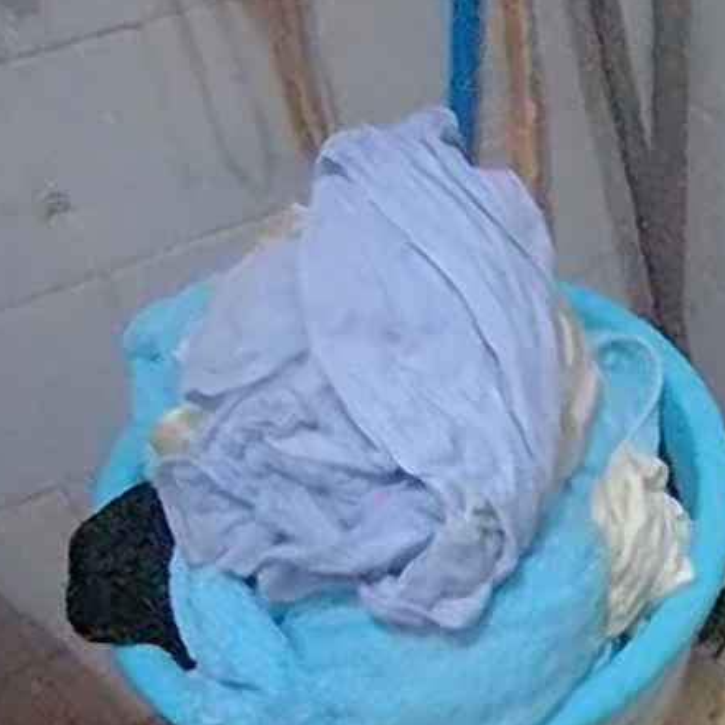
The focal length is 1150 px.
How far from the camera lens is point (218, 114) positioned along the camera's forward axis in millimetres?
738

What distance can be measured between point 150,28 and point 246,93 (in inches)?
2.82

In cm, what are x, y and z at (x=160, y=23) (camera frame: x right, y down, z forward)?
(-11.6, -19.7, 68.5)

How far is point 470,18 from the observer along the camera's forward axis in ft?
2.483

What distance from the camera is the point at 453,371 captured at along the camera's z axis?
0.481 metres

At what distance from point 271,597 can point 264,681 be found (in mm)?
36

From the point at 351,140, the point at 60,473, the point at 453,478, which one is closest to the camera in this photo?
the point at 453,478

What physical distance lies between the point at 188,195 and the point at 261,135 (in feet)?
0.213

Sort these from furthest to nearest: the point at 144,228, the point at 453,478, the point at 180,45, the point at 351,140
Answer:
the point at 144,228 > the point at 180,45 > the point at 351,140 > the point at 453,478

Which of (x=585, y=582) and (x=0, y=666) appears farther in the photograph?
(x=0, y=666)

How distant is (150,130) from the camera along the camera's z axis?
0.751 m

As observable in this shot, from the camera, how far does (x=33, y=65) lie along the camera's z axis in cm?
70.7

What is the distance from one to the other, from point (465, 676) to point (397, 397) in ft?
0.414

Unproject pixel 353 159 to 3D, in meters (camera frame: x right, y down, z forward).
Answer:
(-0.004, -0.098, 0.553)

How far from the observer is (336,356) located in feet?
1.596

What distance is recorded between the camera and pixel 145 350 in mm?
685

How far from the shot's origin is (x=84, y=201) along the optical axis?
0.766m

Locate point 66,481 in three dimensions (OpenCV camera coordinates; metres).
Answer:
(-0.215, 0.088, 0.884)

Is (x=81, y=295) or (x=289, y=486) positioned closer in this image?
(x=289, y=486)

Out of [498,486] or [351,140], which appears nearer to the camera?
[498,486]

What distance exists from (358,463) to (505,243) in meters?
0.118

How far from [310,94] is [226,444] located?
12.32 inches

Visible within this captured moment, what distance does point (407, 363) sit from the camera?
472 millimetres
